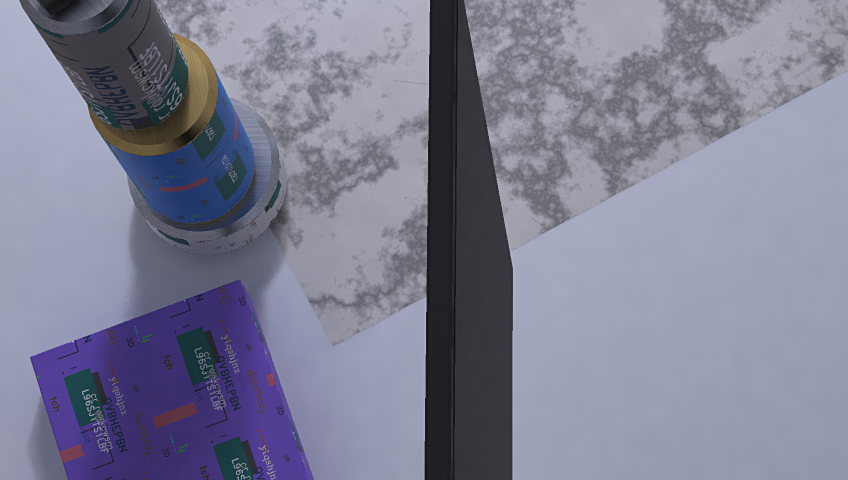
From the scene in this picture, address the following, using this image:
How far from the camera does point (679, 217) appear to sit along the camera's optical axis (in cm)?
122.8

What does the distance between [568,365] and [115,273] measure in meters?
0.258

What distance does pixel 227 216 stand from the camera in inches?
47.78

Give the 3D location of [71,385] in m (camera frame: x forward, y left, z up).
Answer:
(1.193, 0.188, -0.078)

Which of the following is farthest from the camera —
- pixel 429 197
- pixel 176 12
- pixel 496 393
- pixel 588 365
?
pixel 176 12

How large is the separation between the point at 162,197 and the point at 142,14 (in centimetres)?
18.4

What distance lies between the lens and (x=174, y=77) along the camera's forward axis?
1.075 metres

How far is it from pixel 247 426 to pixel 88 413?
0.086 meters

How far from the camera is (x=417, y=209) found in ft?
4.075

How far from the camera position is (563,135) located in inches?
49.10

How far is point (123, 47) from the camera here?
1.006 metres

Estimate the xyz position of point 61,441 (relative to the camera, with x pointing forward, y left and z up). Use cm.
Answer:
(118.4, 19.2, -10.7)

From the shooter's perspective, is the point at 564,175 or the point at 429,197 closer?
the point at 429,197

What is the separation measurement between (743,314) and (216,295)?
0.284 m

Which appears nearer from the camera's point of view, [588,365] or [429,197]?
[429,197]

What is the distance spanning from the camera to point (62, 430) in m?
1.186

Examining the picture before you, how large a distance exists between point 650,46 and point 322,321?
24.1cm

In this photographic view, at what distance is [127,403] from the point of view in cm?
118.7

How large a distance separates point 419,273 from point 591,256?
9.5 cm

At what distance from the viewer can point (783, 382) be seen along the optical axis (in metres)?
1.196

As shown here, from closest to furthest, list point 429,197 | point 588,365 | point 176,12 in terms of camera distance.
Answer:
point 429,197
point 588,365
point 176,12

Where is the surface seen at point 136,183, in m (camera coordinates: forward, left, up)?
(1.167, 0.150, 0.029)

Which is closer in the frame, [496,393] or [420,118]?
[496,393]
